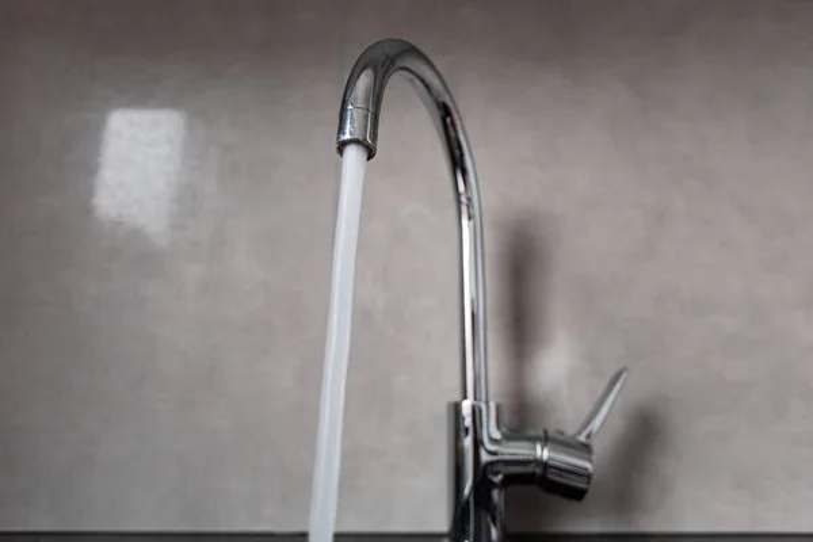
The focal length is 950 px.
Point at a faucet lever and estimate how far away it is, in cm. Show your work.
Position in the image: (576, 447)
Edges: (549, 492), (623, 367)
Size in the image = √((623 - 549)² + (492 - 367)²) = 145 px
True size ≈ 9.3 cm
Depth = focal length × true size / size in the image = 950 × 9.3 / 145 = 60.9 cm
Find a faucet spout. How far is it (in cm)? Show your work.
Position in the image: (458, 161)
Edges: (380, 42), (485, 400)
Size in the image = √((485 - 380)² + (400 - 42)²) = 373 px
True size ≈ 24.3 cm
Depth = focal length × true size / size in the image = 950 × 24.3 / 373 = 61.9 cm
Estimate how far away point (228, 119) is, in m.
0.742
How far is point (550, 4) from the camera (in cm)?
75.7
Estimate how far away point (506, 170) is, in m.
0.728
